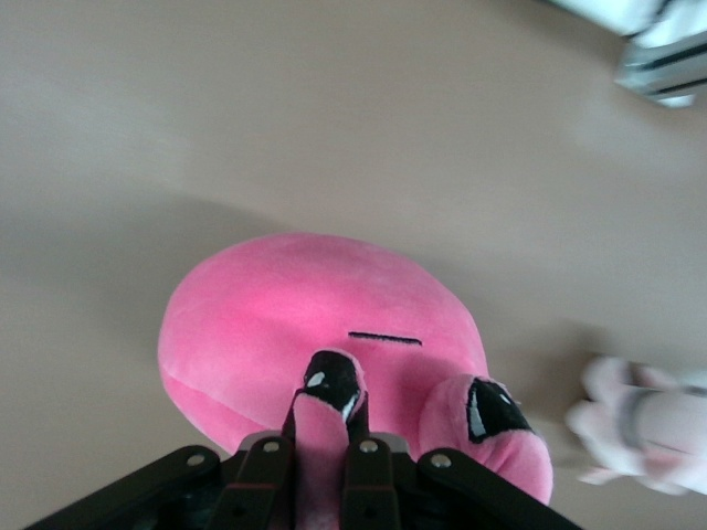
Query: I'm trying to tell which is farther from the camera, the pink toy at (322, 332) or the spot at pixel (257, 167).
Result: The spot at pixel (257, 167), by depth.
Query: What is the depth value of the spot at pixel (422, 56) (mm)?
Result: Close to 384mm.
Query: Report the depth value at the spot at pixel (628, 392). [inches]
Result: Looks like 17.7in.
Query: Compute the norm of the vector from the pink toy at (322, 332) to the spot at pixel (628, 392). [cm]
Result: Roughly 41.3cm in a straight line.
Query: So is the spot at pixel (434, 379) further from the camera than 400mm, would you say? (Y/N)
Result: N
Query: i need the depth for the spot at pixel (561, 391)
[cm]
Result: I'd estimate 48.3cm.
